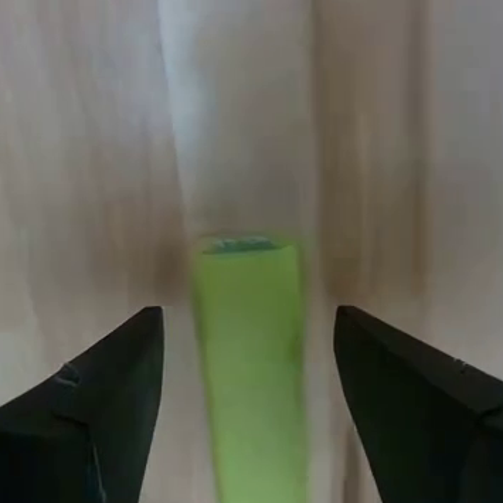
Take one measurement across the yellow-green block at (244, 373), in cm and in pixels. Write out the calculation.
True span ≈ 2.4 cm
Opposite edges: (204, 375), (301, 371)
Span in the image = √((301 − 204)² + (375 − 371)²) = 97 px
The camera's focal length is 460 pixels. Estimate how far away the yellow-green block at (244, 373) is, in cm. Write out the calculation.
Distance = focal length × true span ÷ span in the image = 460 × 2.4 ÷ 97 = 11.4 cm
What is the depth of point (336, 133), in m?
0.105
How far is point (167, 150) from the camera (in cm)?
11.0
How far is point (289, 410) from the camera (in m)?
0.114
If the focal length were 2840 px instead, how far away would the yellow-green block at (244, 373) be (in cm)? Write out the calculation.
Distance = focal length × true span ÷ span in the image = 2840 × 2.4 ÷ 97 = 70.3 cm
